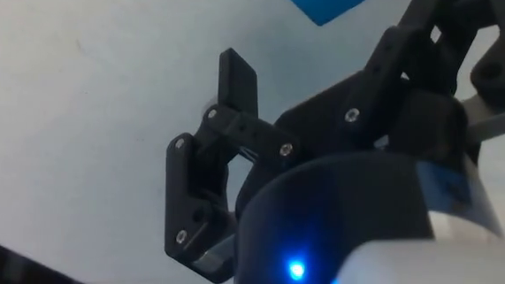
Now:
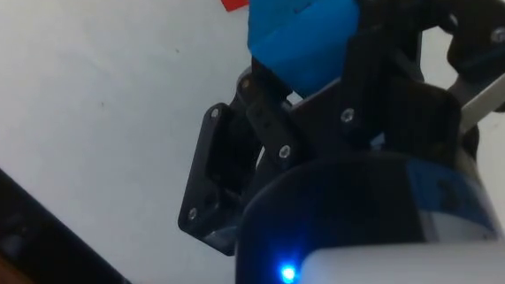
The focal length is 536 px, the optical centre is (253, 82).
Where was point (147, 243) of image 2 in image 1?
[66, 238]
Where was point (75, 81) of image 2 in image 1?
out of view
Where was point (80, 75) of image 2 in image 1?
out of view
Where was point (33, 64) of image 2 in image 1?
out of view
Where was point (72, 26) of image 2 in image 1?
out of view
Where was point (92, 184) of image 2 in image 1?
out of view
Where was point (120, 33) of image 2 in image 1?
out of view
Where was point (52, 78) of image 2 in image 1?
out of view
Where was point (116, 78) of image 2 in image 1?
out of view
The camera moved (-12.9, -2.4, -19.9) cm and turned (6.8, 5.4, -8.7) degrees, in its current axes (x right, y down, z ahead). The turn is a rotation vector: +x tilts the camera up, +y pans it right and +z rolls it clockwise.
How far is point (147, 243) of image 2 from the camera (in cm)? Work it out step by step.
In image 1: (66, 238)
Lens distortion: small
Corrected for the turn = (66, 238) rotated by (-6.8, -5.4, 8.7) degrees = (-31, 281)
Disparity in x = -31 − 147 = -178 px
Pixels from centre = -31 − 253 = -284 px
Depth = (focal length × move right − pixels from centre × move ahead) / disparity = (536 × (-12.9) − (-284) × (-19.9)) / (-178) = (-6914.4 − 5651.6) / (-178) = -12566 / (-178) = 70.6 cm
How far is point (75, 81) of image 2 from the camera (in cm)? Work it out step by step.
In image 1: out of view, so can't triangulate
Depth by eye ≈ 55.4 cm
